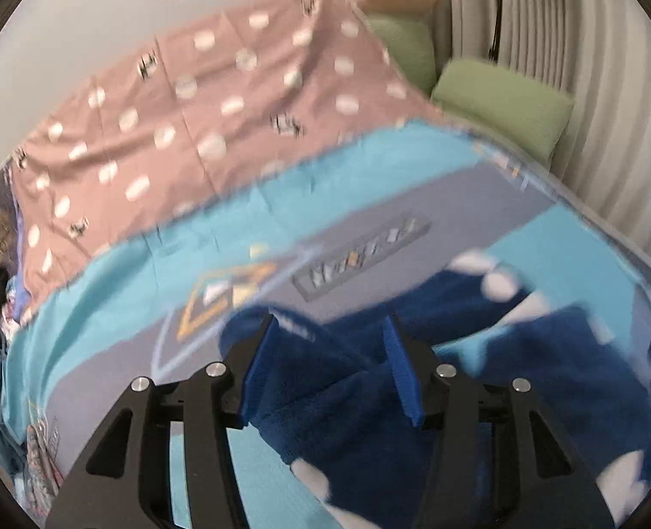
- The spot at pixel (332, 193) vs the spot at pixel (497, 272): how much deeper into the scene is the first? Report lengths in centimeters. Round it. Just the number.
= 31
- What is the distance between the camera and the spot at pixel (314, 318)? Report lengths in centimeters. Round it. Just the number.
= 24
- What distance is there between the spot at pixel (497, 272) and the spot at pixel (374, 300)? Report lengths in centimeters. Round it. Just the number.
= 11
- Let me know the depth of the spot at pixel (253, 459). Report lengths in centimeters. Round it. Just the number.
= 16
- Which is closer: the spot at pixel (374, 300), the spot at pixel (382, 152)?
= spot at pixel (374, 300)
